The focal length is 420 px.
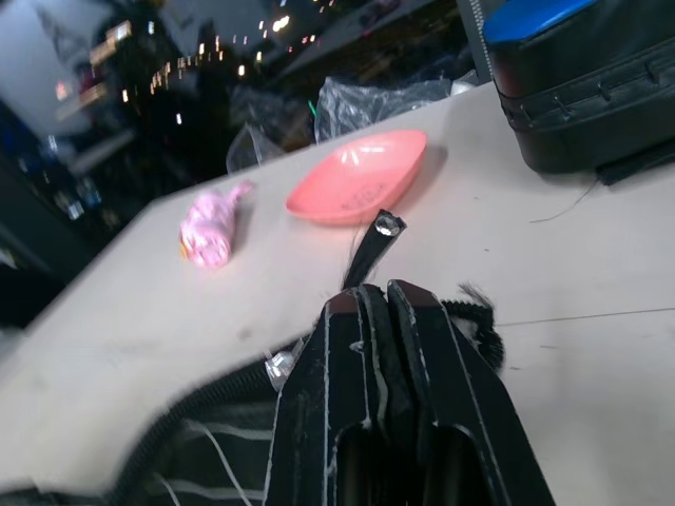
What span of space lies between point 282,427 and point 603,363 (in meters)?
0.196

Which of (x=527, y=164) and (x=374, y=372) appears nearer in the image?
(x=374, y=372)

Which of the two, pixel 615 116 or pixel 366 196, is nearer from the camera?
pixel 615 116

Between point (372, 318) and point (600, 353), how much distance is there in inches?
7.13

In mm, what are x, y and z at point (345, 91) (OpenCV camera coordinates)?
(27, -342, 876)

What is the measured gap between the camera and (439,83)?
32.65 inches

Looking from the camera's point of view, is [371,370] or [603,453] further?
[603,453]

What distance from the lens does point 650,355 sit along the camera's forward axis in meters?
0.191

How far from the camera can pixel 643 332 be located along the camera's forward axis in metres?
0.201

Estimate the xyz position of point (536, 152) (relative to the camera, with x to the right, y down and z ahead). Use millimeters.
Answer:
(145, -72, 295)

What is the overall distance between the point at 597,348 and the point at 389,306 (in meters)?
0.176

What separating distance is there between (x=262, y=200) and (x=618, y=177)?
0.403 metres

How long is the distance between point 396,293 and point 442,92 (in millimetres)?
829

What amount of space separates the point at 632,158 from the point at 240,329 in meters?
0.311

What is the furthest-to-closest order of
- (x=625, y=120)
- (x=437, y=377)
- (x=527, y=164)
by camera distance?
1. (x=527, y=164)
2. (x=625, y=120)
3. (x=437, y=377)

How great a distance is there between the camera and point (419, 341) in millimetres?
68

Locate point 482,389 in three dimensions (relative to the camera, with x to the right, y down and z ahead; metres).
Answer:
(0.022, 0.020, 0.062)

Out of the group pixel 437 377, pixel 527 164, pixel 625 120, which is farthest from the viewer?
pixel 527 164

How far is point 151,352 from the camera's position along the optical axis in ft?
1.307

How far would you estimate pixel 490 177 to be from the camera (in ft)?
1.176

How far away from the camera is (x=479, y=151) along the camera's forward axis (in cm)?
39.9

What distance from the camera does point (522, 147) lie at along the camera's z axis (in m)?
0.311

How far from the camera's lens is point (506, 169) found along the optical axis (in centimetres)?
35.7
